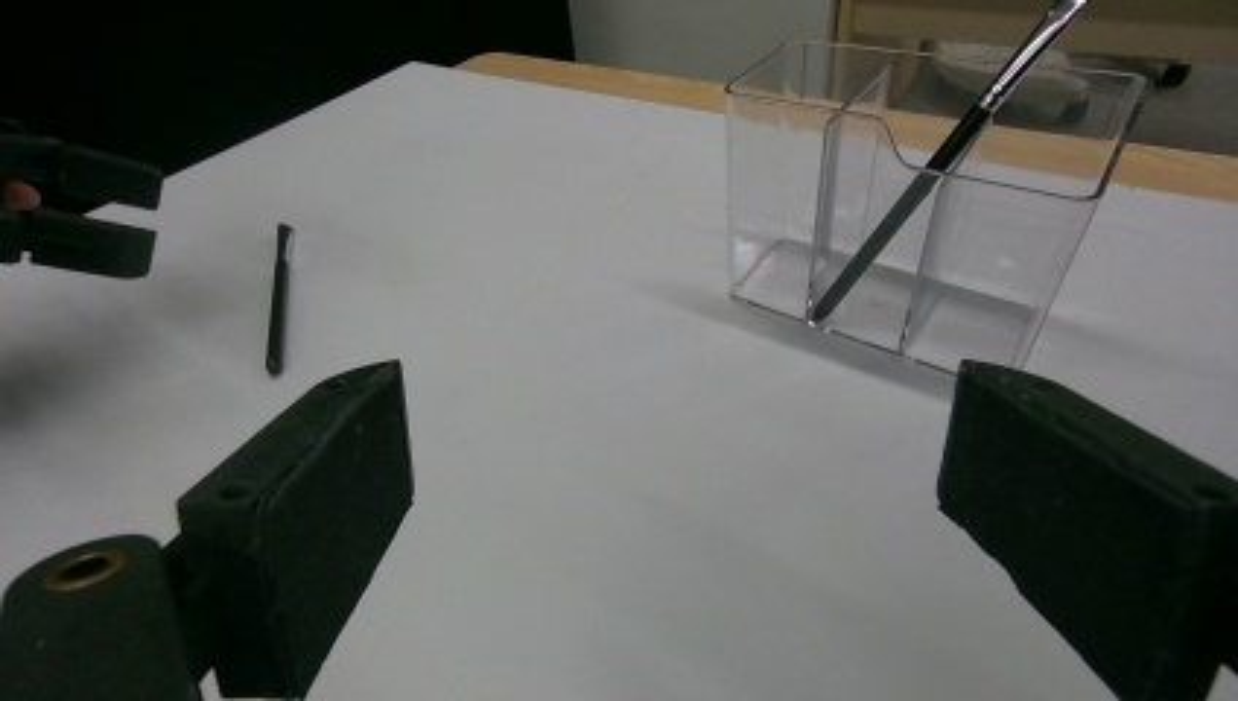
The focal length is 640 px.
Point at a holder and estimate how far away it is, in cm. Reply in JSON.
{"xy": [807, 179], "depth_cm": 24.1}
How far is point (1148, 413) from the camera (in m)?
0.231
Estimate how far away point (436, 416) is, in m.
0.277
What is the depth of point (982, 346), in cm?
24.0
